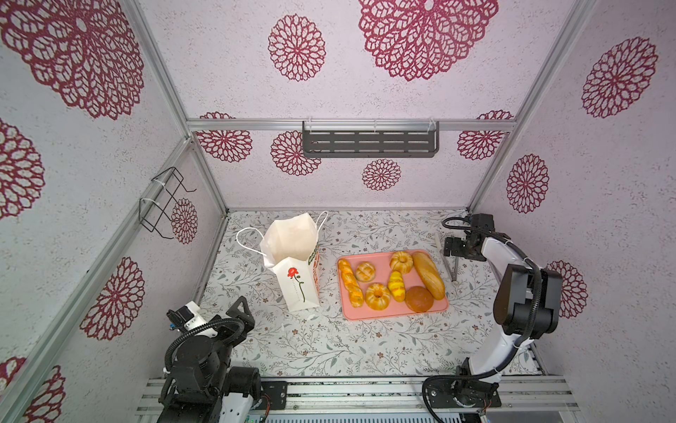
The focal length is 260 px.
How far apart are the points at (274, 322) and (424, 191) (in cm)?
86.1
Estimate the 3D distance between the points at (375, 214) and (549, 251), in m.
0.651
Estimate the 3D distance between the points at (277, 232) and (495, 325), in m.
0.667
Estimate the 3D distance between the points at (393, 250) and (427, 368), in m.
0.454
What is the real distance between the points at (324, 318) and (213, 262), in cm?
51.5
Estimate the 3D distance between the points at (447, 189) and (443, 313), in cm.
58.2
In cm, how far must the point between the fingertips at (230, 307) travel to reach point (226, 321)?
10.9
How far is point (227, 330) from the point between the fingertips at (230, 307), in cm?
11.0
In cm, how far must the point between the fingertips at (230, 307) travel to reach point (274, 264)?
15.8
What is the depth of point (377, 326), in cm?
89.0
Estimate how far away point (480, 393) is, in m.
0.695
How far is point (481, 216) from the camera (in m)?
0.784
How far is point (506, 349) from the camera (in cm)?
56.4
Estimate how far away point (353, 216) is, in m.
1.219
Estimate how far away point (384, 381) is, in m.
0.790
